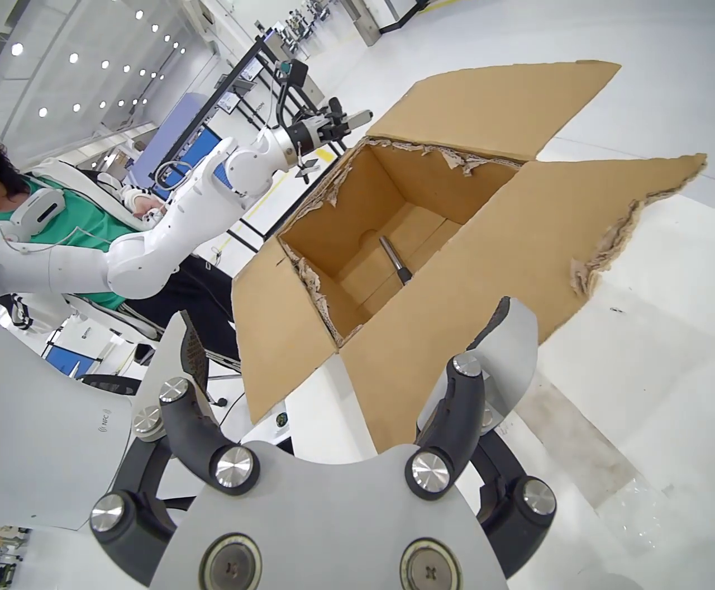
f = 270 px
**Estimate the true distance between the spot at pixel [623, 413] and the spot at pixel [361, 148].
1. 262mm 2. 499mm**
2

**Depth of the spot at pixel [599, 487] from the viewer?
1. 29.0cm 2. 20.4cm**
2

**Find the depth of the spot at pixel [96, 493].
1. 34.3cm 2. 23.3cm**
1

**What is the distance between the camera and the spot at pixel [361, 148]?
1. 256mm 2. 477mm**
2

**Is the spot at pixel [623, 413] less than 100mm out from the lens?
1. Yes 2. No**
2

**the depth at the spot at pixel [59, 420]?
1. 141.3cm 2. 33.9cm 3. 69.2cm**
2

